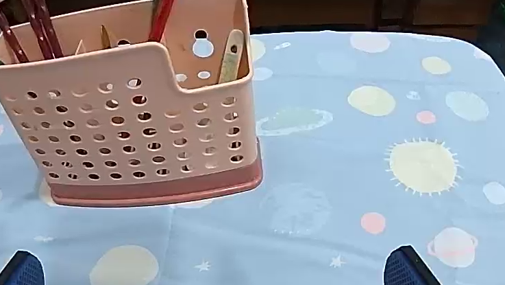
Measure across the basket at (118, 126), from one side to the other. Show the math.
Actual span ~ 15.9 cm
Edges: (109, 6), (139, 205)
Apparent span = sqrt((139 - 109)**2 + (205 - 6)**2) = 201 px
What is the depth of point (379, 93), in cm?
40.4
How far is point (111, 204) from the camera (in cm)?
34.4
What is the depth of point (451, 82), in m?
0.406
